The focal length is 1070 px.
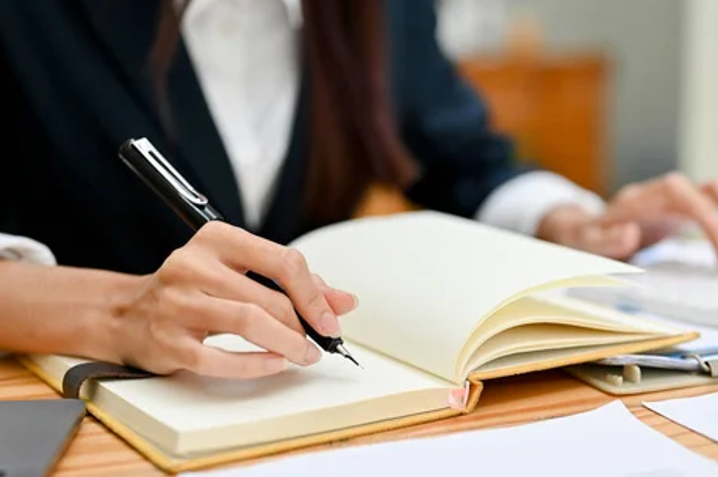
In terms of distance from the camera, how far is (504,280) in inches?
25.8

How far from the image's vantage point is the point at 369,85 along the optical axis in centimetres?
115

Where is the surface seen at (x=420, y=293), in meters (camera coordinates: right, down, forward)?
(0.04, 0.03, 0.68)

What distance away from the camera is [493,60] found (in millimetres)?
3340

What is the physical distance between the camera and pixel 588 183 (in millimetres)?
3564

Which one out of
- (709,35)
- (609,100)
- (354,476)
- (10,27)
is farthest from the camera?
(609,100)

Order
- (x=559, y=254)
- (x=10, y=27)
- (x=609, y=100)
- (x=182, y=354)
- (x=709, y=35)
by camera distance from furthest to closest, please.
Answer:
(x=609, y=100), (x=709, y=35), (x=10, y=27), (x=559, y=254), (x=182, y=354)

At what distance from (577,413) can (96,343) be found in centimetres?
29

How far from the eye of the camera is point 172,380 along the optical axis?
0.61m

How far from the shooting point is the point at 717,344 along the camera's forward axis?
683 millimetres

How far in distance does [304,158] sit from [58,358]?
19.3 inches

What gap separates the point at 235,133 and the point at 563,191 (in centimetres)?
35

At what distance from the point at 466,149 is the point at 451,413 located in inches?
28.7

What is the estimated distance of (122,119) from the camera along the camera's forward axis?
0.99 m

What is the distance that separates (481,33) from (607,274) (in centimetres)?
303

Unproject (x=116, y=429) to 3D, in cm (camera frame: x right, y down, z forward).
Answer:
(-13, 10, 57)

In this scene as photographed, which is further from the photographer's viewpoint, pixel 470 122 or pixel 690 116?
pixel 690 116

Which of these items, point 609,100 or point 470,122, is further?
point 609,100

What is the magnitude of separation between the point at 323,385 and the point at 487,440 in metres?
0.10

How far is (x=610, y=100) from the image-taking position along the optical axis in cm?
393

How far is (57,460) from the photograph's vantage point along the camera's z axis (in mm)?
531

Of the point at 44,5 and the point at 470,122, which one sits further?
the point at 470,122

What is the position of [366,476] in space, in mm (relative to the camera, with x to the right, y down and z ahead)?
(4, 112, 499)
